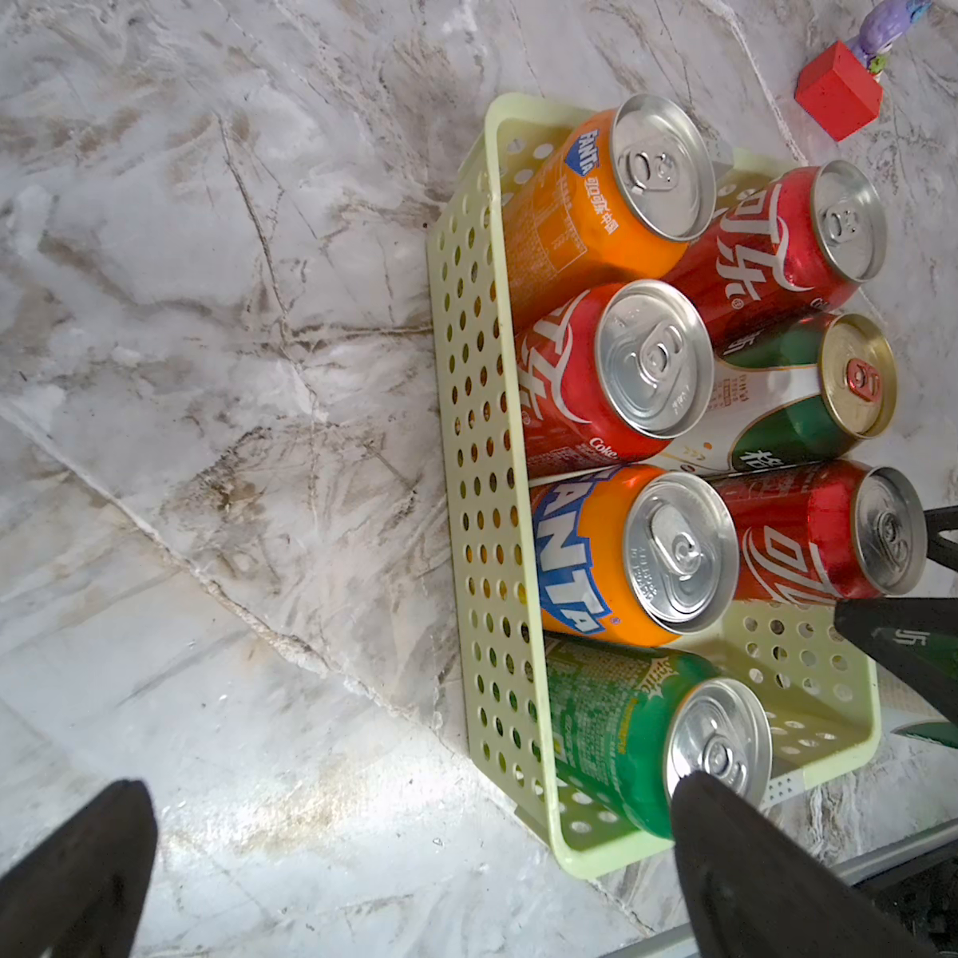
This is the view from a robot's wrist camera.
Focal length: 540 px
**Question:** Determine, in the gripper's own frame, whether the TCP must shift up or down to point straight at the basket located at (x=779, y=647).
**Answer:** Down.

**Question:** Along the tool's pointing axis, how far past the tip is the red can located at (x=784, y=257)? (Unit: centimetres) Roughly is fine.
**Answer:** Approx. 20 centimetres.

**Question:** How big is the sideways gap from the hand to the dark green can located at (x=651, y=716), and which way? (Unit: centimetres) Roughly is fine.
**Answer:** Right 8 centimetres.

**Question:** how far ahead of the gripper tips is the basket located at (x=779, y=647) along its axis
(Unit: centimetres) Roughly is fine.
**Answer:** Approx. 19 centimetres.

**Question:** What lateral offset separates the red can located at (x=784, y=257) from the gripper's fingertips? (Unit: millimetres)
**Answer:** Right 171 millimetres.

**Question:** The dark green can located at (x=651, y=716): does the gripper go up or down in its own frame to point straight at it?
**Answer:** Down.

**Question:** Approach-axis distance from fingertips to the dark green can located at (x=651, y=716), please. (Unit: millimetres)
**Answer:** Approx. 74 millimetres.

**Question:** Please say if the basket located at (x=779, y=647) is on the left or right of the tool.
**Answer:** Right.

